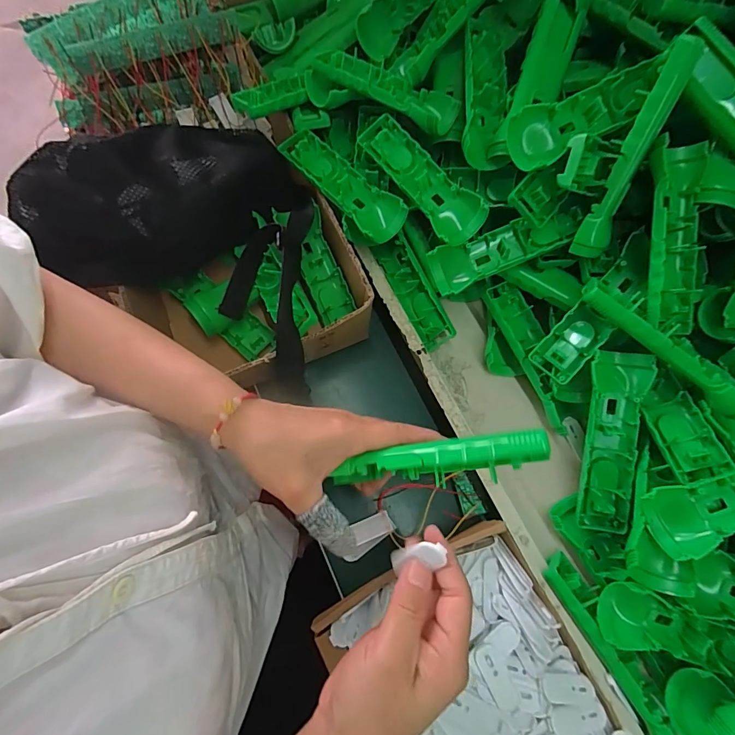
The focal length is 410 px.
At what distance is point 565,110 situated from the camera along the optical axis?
0.339 m

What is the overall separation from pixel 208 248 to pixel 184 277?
4.1 cm

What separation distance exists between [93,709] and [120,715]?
0.014 m

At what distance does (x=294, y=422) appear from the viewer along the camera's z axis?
27.8 cm

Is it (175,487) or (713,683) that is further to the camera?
(713,683)

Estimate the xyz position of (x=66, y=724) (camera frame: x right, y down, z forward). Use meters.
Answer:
(-0.120, 0.143, 0.164)

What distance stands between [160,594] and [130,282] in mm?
290

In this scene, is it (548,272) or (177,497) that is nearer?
(177,497)

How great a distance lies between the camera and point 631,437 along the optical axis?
35.7cm

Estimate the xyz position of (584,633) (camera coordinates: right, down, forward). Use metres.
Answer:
(0.175, 0.215, 0.332)

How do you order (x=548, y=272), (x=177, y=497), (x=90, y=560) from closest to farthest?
1. (x=90, y=560)
2. (x=177, y=497)
3. (x=548, y=272)

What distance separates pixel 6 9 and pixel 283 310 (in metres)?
1.547

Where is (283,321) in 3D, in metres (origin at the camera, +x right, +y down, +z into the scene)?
(-0.080, -0.043, 0.390)

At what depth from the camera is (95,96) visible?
407 millimetres

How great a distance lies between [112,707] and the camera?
0.180 metres

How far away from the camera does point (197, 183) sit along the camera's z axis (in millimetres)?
392

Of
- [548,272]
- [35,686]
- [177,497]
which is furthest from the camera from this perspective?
[548,272]

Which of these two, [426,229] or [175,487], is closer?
[175,487]

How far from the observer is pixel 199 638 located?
23.5 cm

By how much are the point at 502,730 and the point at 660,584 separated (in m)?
0.162

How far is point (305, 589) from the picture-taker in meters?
0.487

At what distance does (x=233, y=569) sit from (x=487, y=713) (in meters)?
0.222

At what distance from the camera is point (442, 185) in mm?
407
